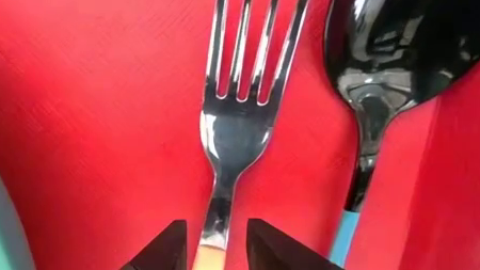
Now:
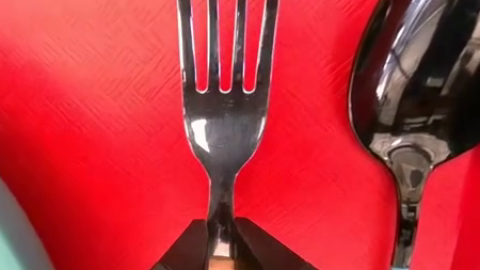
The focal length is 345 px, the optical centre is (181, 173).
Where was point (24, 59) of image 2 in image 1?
out of view
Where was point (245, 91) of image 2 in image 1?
moved
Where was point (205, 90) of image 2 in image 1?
moved
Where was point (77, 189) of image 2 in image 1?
out of view
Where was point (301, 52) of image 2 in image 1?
out of view
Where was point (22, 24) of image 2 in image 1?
out of view
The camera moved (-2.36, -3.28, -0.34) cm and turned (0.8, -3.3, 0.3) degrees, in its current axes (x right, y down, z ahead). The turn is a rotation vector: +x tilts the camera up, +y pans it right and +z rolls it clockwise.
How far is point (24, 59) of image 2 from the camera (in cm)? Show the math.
Same point in image 1: out of view, so can't triangulate
Estimated depth ≈ 11.6 cm
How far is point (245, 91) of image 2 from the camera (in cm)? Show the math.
Same point in image 1: it moved, so can't triangulate
Estimated depth ≈ 10.1 cm
